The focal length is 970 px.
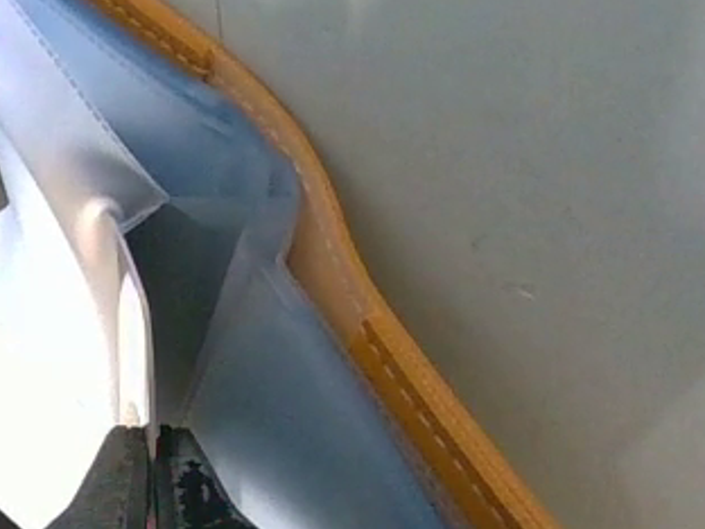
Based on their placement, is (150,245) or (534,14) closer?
(534,14)

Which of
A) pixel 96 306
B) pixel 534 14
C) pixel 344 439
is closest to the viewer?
pixel 534 14

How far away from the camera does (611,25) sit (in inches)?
3.82

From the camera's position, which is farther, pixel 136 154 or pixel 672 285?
pixel 136 154

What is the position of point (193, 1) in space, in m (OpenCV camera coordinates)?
(-0.021, -0.035, 0.129)

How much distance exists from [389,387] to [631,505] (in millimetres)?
32

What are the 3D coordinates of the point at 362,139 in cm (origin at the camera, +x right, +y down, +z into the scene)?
(0.1, -1.5, 12.2)

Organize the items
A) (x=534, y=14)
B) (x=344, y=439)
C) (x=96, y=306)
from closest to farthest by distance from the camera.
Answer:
(x=534, y=14)
(x=344, y=439)
(x=96, y=306)

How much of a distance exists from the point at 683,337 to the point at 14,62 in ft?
0.317

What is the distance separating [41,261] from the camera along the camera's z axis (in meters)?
0.157

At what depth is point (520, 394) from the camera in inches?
4.99

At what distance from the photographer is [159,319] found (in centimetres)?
13.2

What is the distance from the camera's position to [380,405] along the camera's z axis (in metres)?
0.127

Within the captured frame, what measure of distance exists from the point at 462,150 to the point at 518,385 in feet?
0.104

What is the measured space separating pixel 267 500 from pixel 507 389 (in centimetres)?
3.4

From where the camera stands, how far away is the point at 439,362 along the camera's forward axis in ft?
0.437

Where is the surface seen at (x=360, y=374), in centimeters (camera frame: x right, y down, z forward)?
(0.1, 1.4, 12.7)

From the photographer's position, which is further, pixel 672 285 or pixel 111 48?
pixel 111 48

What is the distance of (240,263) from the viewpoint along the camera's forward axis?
125 mm

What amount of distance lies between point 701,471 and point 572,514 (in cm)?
2.1

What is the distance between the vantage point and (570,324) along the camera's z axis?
11.7 centimetres

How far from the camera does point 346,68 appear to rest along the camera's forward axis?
4.68 inches
